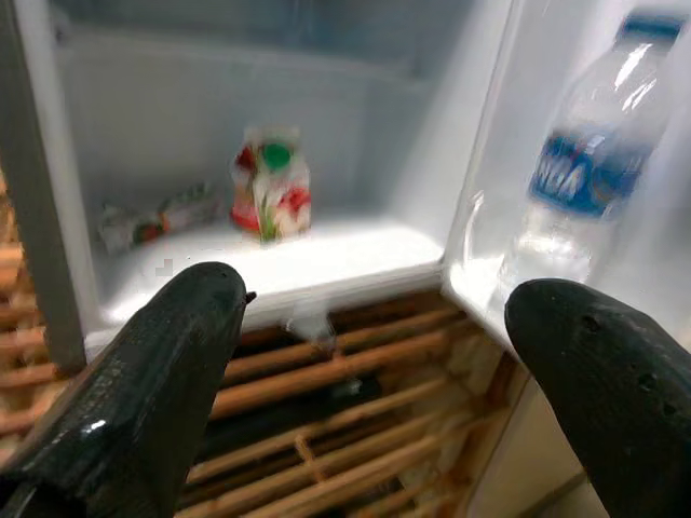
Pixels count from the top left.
> Planning a pinch grasp on the red-and-green carton near (271, 183): how wide is it? No need to be exact.
about 8 centimetres
> real length of the red-and-green carton near (271, 183)? No need to be exact.
about 12 centimetres
> Straight-line distance, the red-and-green carton near (271, 183) to the flat packet near (146, 220)? No need to be exact.
about 13 centimetres
